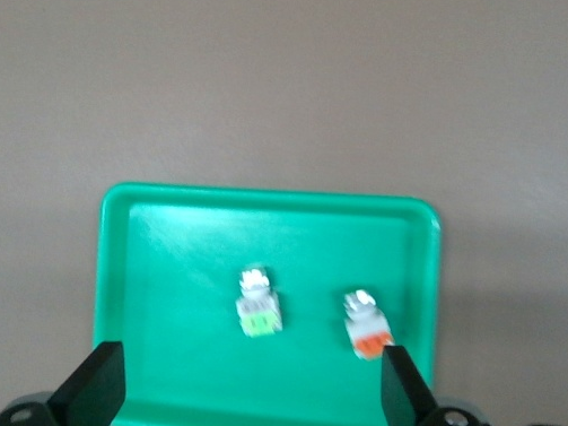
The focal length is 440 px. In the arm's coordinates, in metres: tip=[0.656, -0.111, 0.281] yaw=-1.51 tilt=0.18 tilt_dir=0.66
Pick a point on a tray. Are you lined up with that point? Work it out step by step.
Tray: pixel (176, 268)
Going straight down, the gripper lands at: (301, 282)
Gap right in the image: about -0.130 m
Gap up in the image: about 0.016 m
Image right, in the arm's axes = (cos(yaw), sin(yaw)) = (cos(-1.51), sin(-1.51)) = (0.061, -0.998)
Image up, in the arm's axes = (-sin(yaw), cos(yaw)) = (0.998, 0.061)
Move = gap right * image right + gap up * image up = -0.130 * (0.061, -0.998) + 0.016 * (0.998, 0.061) = (0.008, 0.131) m
Target = tip + move = (0.656, -0.111) + (0.008, 0.131) = (0.664, 0.020) m
Distance to move = sqrt(0.008^2 + 0.131^2) = 0.131 m
Lined up (within 0.02 m)? 0.131 >= 0.02, so no
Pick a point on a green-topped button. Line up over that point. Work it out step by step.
Green-topped button: pixel (260, 304)
Going straight down, the gripper lands at: (301, 282)
Gap right in the image: about -0.038 m
Gap up in the image: about -0.018 m
Image right, in the arm's axes = (cos(yaw), sin(yaw)) = (cos(-1.51), sin(-1.51)) = (0.061, -0.998)
Image up, in the arm's axes = (-sin(yaw), cos(yaw)) = (0.998, 0.061)
Move = gap right * image right + gap up * image up = -0.038 * (0.061, -0.998) + (-0.018) * (0.998, 0.061) = (-0.020, 0.037) m
Target = tip + move = (0.656, -0.111) + (-0.020, 0.037) = (0.636, -0.074) m
Distance to move = sqrt((-0.020)^2 + 0.037^2) = 0.042 m
Lined up to begin with (within 0.02 m)? 0.042 >= 0.02, so no
